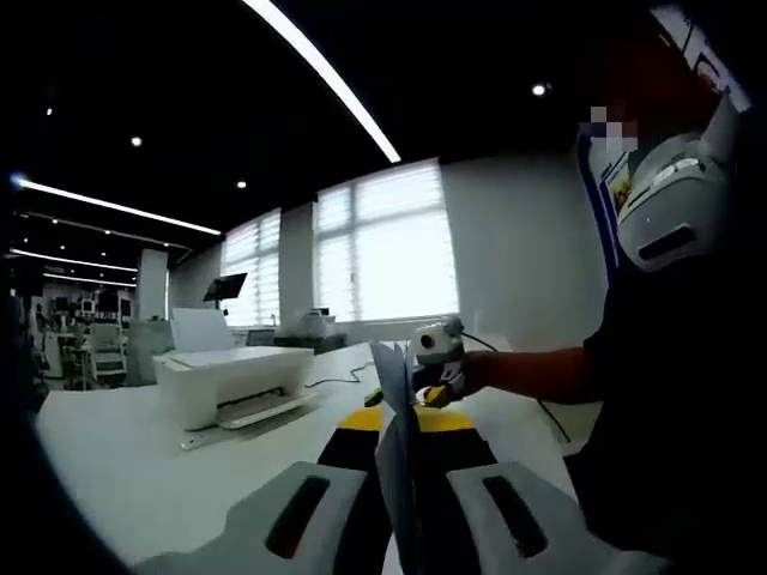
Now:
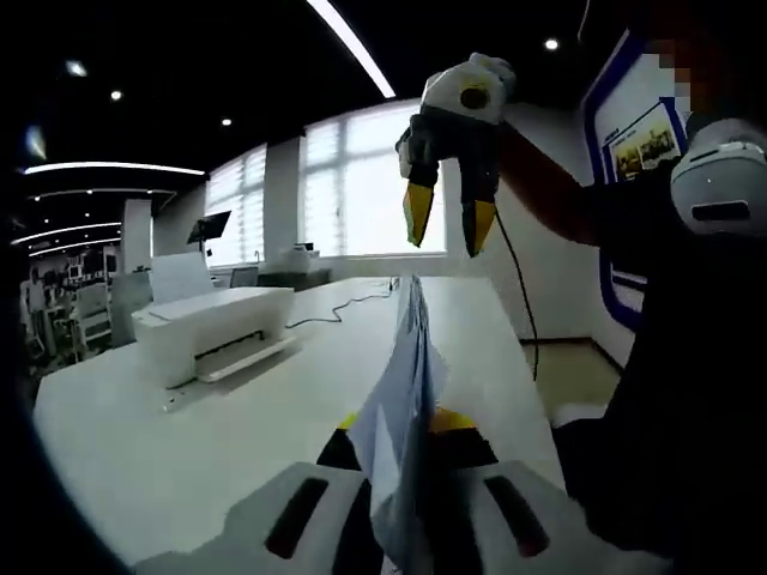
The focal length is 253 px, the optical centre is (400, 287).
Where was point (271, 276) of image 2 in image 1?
[287, 339]
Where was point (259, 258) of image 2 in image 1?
[275, 321]
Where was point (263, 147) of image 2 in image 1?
[277, 212]
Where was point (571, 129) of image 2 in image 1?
[567, 171]
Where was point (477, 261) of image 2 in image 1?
[492, 320]
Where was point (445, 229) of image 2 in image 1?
[457, 290]
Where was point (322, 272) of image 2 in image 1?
[338, 337]
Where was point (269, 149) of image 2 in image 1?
[282, 214]
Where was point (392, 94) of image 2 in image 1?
[397, 158]
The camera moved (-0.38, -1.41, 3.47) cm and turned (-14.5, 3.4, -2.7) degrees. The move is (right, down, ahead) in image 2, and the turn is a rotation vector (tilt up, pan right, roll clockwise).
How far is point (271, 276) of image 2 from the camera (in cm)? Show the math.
Same point in image 1: (287, 339)
Lens distortion: too large to triangulate
Depth: about 244.1 cm
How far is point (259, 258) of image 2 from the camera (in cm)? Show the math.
Same point in image 1: (275, 321)
Lens distortion: too large to triangulate
Depth: about 305.3 cm
